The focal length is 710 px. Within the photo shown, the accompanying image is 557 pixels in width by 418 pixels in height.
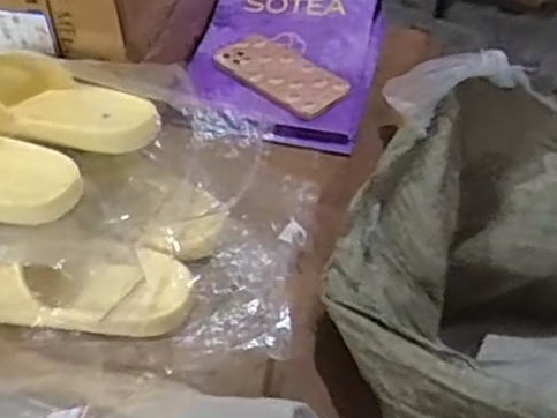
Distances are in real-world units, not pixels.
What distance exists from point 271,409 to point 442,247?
22.7 centimetres

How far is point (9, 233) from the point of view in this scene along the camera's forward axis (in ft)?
1.882

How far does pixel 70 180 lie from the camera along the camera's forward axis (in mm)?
585

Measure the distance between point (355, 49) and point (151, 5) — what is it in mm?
264

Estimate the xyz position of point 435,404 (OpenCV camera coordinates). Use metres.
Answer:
(0.105, 0.131, 0.481)

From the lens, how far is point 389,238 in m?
0.621

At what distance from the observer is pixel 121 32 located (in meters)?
0.659

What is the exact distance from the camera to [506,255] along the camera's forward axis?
650 mm

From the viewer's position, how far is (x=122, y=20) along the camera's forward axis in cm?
65.2

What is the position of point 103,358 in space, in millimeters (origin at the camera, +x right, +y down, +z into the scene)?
(-145, 124, 590)

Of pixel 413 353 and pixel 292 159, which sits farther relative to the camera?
pixel 292 159

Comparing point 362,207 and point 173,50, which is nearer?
point 362,207

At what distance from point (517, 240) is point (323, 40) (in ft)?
1.164

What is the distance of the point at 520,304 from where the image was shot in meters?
0.674

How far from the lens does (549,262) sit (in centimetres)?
64.2

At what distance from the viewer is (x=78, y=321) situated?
0.592 m

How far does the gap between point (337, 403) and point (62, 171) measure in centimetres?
29.4

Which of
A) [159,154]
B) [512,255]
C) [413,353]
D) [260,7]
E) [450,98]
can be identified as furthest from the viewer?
[260,7]

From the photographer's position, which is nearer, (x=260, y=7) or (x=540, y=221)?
(x=540, y=221)

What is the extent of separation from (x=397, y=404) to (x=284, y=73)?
1.410 ft

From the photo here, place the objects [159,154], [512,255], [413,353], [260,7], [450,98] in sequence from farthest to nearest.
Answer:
[260,7] → [159,154] → [512,255] → [450,98] → [413,353]

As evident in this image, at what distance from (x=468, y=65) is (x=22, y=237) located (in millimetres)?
379

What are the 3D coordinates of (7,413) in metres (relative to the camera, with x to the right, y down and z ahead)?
(-0.205, 0.155, 0.538)
